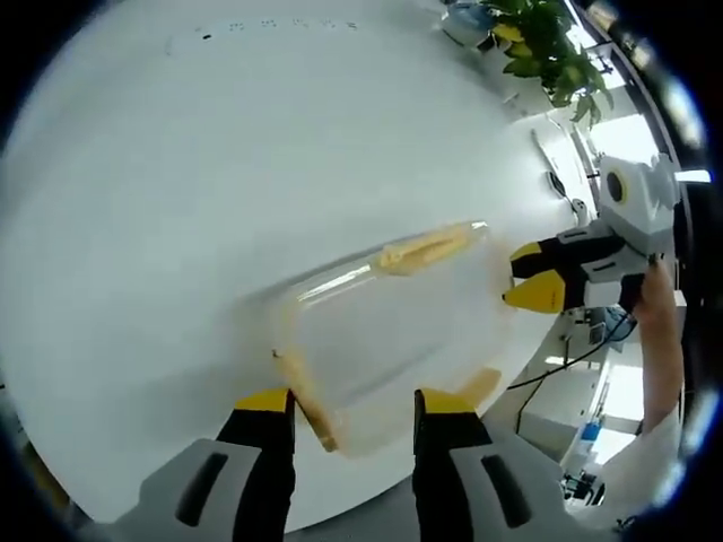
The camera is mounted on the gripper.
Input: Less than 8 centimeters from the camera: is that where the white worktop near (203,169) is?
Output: No
